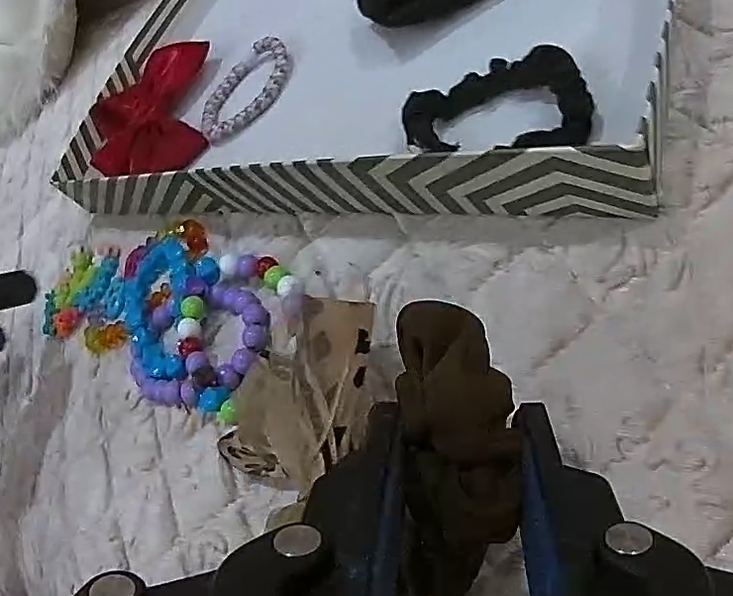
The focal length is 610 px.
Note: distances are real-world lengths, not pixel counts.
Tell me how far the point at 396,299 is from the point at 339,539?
0.405 feet

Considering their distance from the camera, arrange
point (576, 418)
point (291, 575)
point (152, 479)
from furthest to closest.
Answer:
1. point (152, 479)
2. point (576, 418)
3. point (291, 575)

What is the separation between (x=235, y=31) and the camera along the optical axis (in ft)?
1.17

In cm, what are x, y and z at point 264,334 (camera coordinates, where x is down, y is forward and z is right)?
(1.3, 22.1, -3.7)

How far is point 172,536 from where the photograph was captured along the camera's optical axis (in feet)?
0.68

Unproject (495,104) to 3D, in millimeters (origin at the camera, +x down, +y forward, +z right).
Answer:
(-70, 212, 46)

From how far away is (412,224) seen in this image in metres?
0.21

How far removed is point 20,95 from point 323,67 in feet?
1.37

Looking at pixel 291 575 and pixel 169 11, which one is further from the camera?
pixel 169 11

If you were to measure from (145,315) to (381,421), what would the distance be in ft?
0.59

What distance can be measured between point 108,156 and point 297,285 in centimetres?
15.8

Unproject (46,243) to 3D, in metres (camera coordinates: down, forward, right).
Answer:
(-0.035, 0.387, -0.227)

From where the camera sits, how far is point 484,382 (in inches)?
4.64

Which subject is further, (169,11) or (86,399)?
(169,11)

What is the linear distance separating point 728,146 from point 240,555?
171mm

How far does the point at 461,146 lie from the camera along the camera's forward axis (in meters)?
0.21

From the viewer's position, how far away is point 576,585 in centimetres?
7.0

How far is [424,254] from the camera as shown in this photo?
0.20 m

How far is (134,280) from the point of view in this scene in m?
0.28

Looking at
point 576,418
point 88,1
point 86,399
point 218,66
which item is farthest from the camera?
point 88,1

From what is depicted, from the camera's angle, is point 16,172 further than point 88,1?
No

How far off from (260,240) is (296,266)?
2.9cm

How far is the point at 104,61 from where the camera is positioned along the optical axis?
0.51 meters
